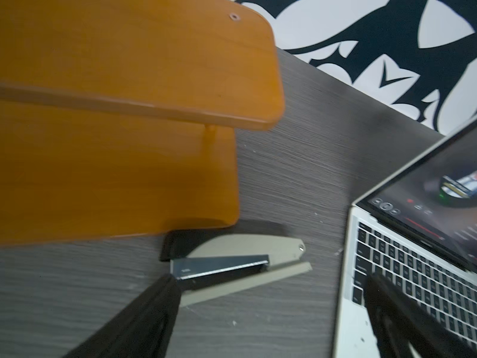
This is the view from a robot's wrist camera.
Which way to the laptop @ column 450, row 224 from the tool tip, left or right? right
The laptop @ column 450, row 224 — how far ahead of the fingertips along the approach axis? 16.7 cm
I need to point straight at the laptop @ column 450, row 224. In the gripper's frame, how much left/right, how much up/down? right: 26.8 cm and down: 10.9 cm
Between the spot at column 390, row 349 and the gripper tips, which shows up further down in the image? the spot at column 390, row 349
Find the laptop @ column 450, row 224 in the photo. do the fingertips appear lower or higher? lower
